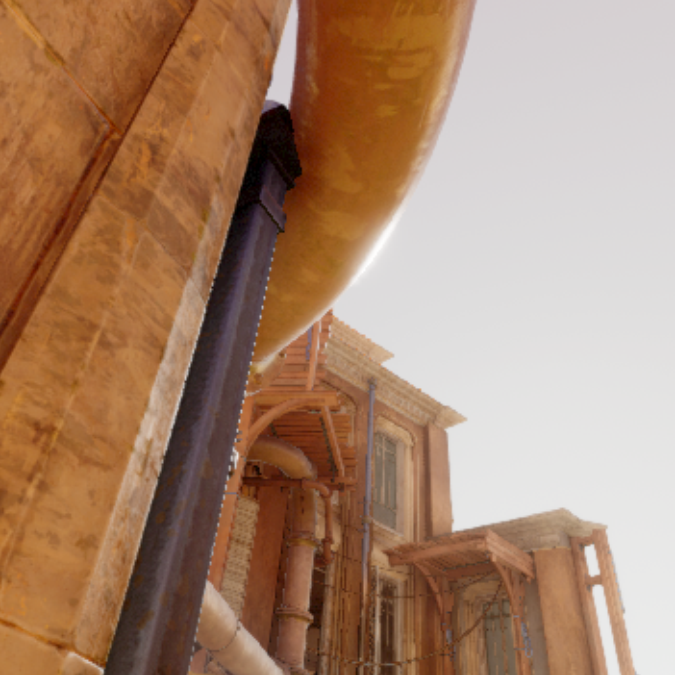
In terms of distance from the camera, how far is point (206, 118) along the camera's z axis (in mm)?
1464

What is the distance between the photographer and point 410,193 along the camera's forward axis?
2152 millimetres

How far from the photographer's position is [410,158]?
77.1 inches

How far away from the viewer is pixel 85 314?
98 cm

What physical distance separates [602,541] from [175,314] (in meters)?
14.7

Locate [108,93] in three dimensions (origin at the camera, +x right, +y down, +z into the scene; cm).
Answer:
(-52, -55, 131)

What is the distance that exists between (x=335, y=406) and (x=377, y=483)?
5.92 meters

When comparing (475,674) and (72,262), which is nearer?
(72,262)

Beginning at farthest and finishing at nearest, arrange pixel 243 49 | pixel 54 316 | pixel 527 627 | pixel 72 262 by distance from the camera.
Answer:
pixel 527 627
pixel 243 49
pixel 72 262
pixel 54 316

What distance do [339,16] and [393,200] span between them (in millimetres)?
660

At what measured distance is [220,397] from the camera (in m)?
1.38

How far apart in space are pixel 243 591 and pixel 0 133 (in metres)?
11.6

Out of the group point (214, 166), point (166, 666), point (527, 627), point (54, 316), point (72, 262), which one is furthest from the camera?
point (527, 627)

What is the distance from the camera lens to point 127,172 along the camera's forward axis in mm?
1177

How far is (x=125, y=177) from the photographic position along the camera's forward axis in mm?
1167

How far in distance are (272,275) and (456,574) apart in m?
14.8

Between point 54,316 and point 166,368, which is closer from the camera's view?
point 54,316

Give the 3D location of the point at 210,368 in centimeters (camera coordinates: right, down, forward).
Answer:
(-30, 7, 141)

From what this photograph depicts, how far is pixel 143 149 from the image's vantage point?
48.6 inches

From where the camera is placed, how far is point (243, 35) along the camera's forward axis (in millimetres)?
1766

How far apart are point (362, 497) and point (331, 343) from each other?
3.97 m

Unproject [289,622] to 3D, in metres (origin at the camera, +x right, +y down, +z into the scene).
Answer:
(-0.96, 5.20, 11.69)

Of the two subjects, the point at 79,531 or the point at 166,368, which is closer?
the point at 79,531
